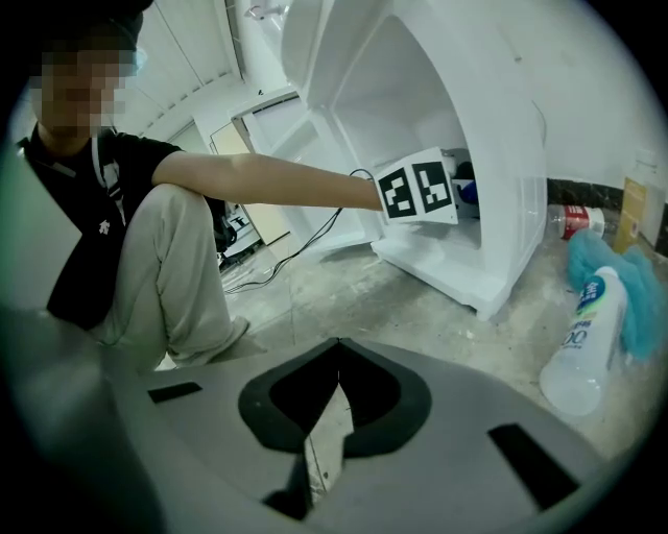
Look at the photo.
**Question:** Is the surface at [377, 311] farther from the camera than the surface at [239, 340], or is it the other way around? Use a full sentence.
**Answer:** Of the surface at [377, 311] and the surface at [239, 340], the one with the larger depth is the surface at [239, 340].

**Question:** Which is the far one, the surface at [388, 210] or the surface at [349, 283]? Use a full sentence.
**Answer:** When the surface at [388, 210] and the surface at [349, 283] are compared by camera distance, the farther is the surface at [349, 283].

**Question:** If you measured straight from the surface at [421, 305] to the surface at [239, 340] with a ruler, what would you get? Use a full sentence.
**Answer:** Measured in 3D, the distance from the surface at [421, 305] to the surface at [239, 340] is 46.9 centimetres.

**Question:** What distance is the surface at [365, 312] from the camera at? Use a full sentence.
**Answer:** The surface at [365, 312] lies at roughly 28.5 centimetres from the camera.

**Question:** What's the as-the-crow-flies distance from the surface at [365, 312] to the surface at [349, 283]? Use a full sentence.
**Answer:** The straight-line distance between the surface at [365, 312] and the surface at [349, 283] is 11.9 centimetres.

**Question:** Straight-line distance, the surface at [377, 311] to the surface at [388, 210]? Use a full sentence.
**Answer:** The Euclidean distance from the surface at [377, 311] to the surface at [388, 210] measures 17.6 centimetres.

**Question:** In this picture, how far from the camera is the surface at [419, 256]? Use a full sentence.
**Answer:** The depth of the surface at [419, 256] is 26.4 centimetres.

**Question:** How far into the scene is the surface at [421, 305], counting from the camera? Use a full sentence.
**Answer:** The distance between the lens and the surface at [421, 305] is 23.6 centimetres.

